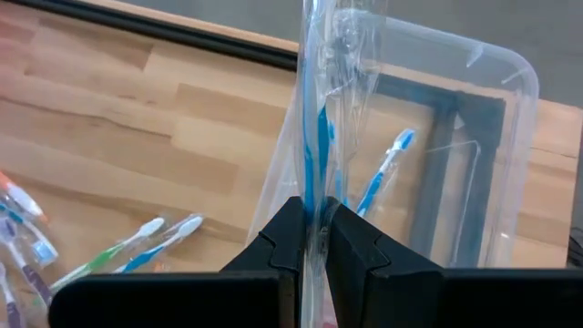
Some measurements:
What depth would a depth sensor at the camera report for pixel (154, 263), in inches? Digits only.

14.0

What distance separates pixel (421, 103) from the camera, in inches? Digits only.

15.2

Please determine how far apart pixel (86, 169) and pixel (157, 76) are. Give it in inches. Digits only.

6.1

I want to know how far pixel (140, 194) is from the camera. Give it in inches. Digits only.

14.8

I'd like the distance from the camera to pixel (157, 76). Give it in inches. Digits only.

15.8

